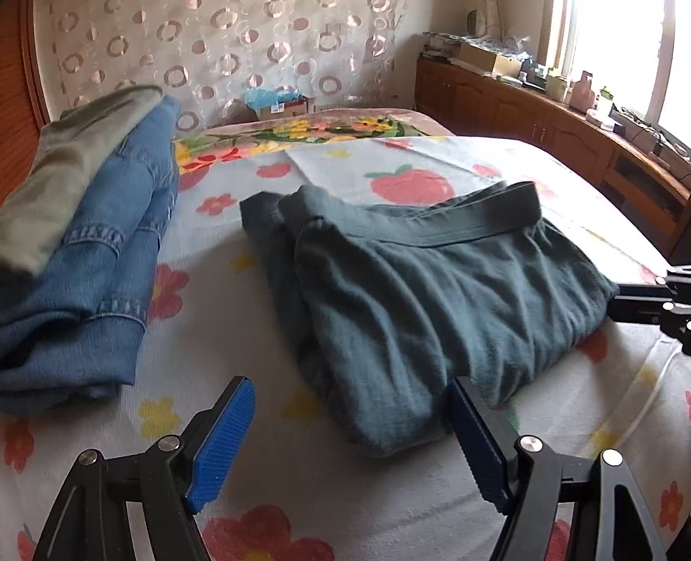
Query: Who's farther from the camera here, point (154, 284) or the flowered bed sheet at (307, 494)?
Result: point (154, 284)
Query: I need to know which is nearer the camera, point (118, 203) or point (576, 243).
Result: point (118, 203)
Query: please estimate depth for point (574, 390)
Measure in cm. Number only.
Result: 12.7
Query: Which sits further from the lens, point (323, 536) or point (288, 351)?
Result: point (288, 351)
